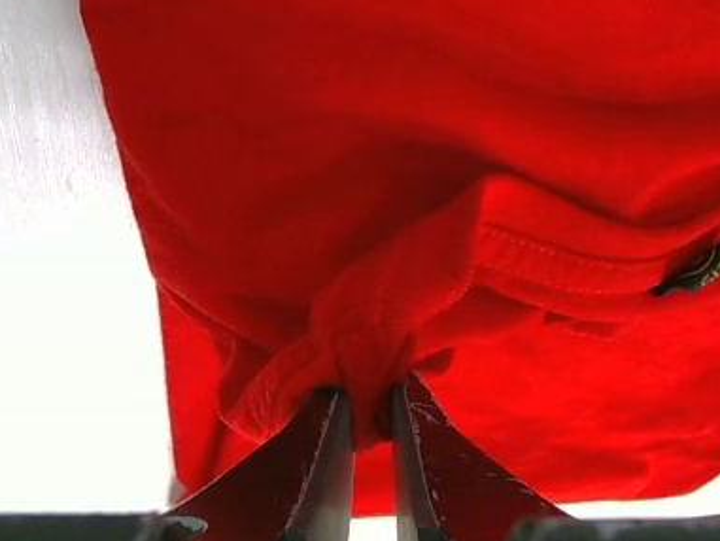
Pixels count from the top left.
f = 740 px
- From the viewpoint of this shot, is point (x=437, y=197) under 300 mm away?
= Yes.
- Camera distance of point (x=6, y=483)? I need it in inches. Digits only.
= 9.2
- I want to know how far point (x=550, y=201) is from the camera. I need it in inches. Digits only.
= 6.6
